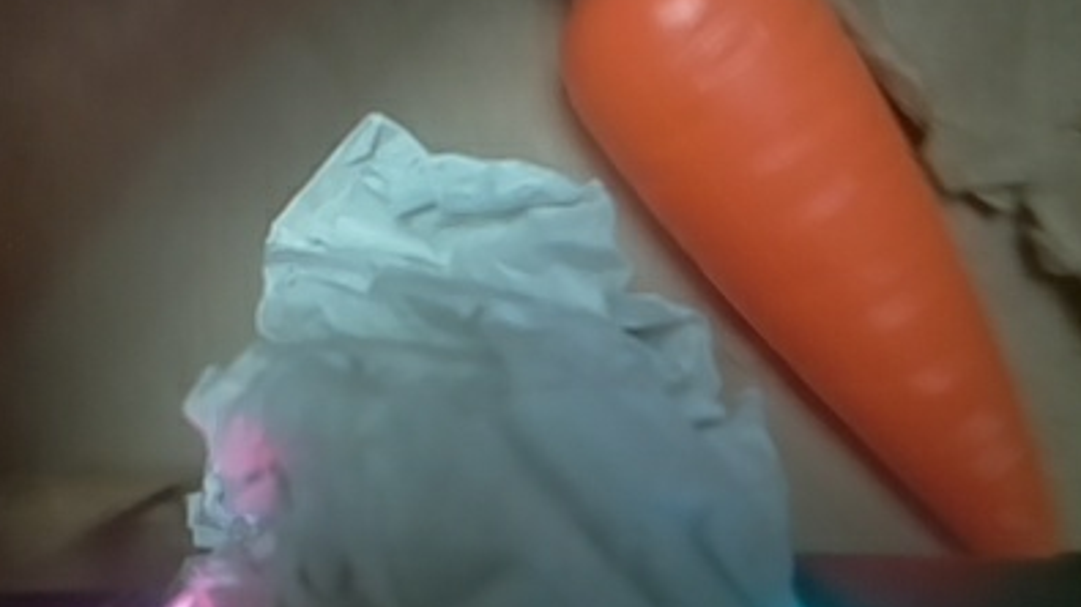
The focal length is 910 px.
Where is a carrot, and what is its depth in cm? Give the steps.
Position in the image: (721, 86)
Endpoints: (649, 206), (855, 52)
Apparent size = sqrt((855 - 649)^2 + (206 - 52)^2) = 257 px
Real size: about 2.7 cm
Distance from the camera = focal length * real size / apparent size = 910 * 2.7 / 257 = 9.6 cm
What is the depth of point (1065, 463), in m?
0.117
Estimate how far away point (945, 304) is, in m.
0.097
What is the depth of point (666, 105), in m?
0.095
